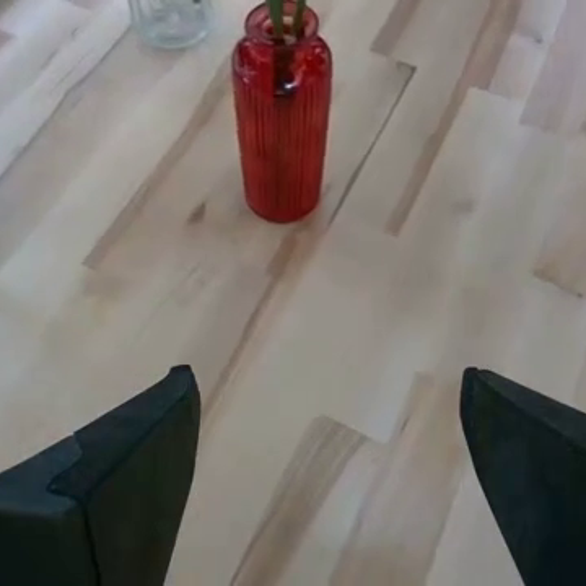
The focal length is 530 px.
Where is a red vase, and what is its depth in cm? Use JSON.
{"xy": [282, 67], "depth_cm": 25.4}
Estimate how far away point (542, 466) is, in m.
0.08
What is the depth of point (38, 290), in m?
0.34
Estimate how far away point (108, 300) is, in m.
0.33
